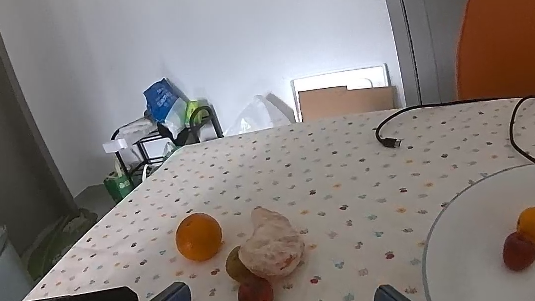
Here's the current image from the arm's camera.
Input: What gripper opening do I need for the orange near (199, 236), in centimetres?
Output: around 4.1 centimetres
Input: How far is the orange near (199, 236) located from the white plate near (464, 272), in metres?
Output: around 0.212 metres
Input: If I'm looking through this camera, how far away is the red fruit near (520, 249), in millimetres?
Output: around 199 millimetres
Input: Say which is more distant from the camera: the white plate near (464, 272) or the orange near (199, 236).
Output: the orange
